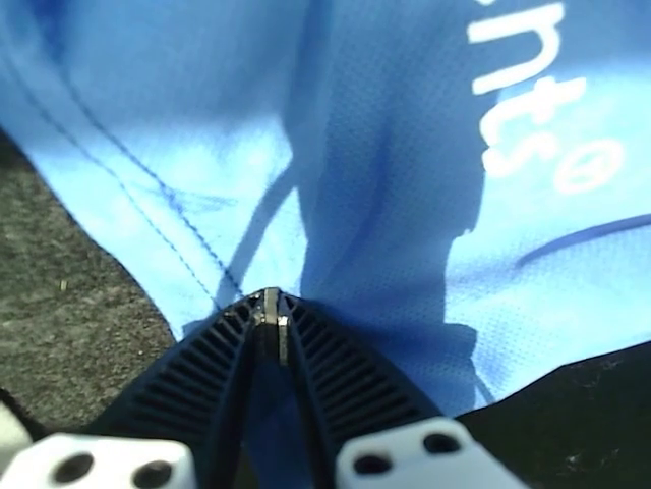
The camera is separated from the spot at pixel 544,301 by 12.2 centimetres.
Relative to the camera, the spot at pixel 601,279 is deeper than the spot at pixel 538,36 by 2.3 centimetres.
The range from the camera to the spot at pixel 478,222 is 11.5 centimetres.
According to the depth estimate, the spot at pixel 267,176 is 11.2 centimetres from the camera.
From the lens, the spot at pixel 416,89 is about 10.0 centimetres away.
